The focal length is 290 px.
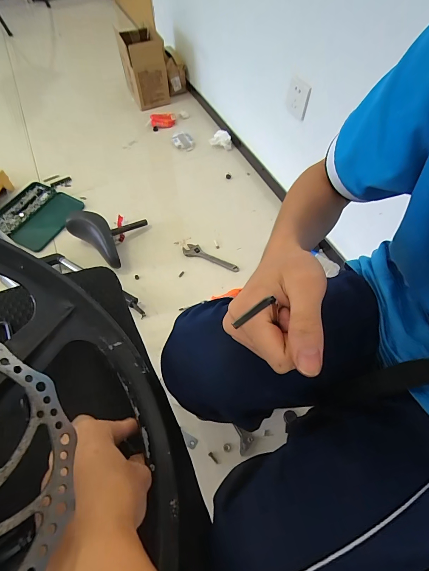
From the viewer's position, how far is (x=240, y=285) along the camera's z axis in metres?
0.869

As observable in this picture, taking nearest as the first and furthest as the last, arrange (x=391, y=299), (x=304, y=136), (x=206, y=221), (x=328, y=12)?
(x=391, y=299), (x=328, y=12), (x=304, y=136), (x=206, y=221)

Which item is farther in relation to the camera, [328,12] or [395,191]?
[328,12]

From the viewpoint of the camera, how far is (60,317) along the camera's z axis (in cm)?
29.5

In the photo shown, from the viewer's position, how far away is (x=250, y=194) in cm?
109.3

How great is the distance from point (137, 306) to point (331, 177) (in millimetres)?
627

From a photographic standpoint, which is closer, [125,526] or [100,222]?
[125,526]

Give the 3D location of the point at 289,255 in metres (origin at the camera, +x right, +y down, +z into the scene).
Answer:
(0.059, -0.024, 0.231)

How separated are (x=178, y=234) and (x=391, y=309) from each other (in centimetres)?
73.2

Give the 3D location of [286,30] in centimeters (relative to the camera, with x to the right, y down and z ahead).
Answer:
(15.1, -53.8, 61.5)

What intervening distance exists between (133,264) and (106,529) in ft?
2.698

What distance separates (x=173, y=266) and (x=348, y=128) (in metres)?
0.692

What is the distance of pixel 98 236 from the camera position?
89.6 cm

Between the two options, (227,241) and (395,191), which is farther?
(227,241)

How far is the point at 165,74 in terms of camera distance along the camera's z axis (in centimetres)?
128.0

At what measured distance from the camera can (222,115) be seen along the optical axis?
1030 mm

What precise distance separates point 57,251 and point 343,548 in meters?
0.988

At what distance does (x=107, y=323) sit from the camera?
33.1cm

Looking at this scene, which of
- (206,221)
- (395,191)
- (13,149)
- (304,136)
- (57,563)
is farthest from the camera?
(13,149)

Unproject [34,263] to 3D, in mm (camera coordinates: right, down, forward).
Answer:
(-183, -23, 296)

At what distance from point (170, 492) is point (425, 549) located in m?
0.228

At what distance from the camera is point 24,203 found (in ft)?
3.505

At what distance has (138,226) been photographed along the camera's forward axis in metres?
0.993
